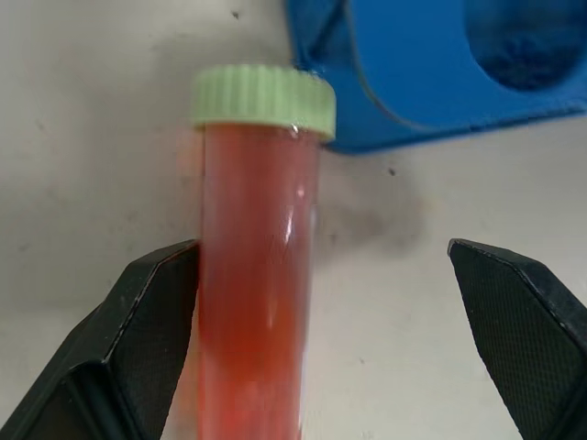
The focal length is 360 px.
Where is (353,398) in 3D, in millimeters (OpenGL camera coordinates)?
(20, -60, -122)

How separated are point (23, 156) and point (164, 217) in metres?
0.041

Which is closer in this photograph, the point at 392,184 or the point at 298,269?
the point at 298,269

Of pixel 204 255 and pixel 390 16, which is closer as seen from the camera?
pixel 390 16

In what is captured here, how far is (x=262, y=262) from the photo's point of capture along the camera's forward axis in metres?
0.083

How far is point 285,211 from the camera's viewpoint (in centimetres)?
8.4

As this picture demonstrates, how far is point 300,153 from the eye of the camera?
0.083 metres

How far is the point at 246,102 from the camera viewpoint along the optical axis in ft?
0.260

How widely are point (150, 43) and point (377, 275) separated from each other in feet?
0.326

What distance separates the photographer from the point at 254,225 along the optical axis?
82mm

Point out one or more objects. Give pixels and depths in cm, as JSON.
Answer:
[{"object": "red test tube", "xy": [257, 303], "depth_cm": 8.5}]

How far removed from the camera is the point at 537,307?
6.6 cm

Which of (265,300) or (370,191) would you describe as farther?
(370,191)

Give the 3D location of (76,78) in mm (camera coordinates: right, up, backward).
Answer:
(-61, 40, -100)

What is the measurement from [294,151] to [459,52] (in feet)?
0.126

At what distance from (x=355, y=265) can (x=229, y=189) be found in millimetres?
56

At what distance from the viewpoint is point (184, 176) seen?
0.106 metres

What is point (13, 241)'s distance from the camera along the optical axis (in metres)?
0.100
